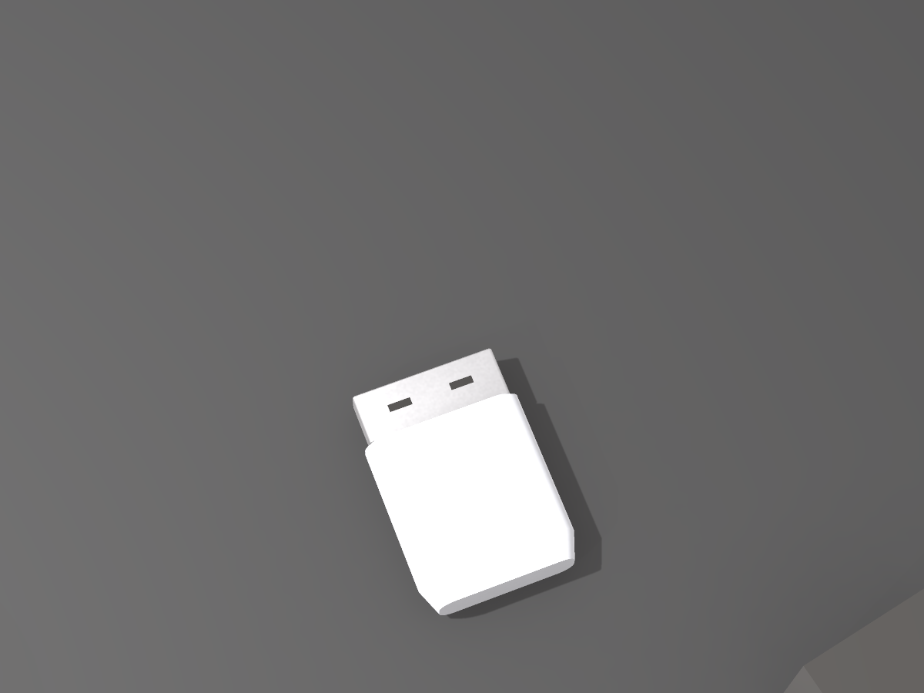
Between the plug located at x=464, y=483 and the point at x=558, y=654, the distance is 4.1 cm.
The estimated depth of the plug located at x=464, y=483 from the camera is 42.5 cm.
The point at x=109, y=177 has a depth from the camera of 46.3 cm.
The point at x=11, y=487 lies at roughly 43.5 cm from the camera.
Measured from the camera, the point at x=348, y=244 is 45.7 cm away.
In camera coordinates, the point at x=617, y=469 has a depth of 43.8 cm.
